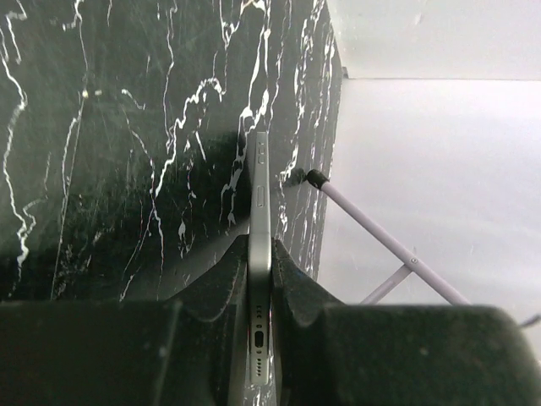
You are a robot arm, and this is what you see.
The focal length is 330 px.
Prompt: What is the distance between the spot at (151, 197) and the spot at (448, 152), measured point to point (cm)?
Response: 55.4 centimeters.

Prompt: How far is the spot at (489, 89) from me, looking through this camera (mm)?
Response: 545 millimeters.

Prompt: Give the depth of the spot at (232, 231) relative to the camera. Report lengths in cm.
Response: 22.5 centimeters.

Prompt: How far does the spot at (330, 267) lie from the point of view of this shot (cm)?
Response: 59.7 centimeters.

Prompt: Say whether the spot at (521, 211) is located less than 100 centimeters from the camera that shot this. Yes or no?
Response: Yes.

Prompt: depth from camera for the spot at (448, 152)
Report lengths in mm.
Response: 555 millimeters.

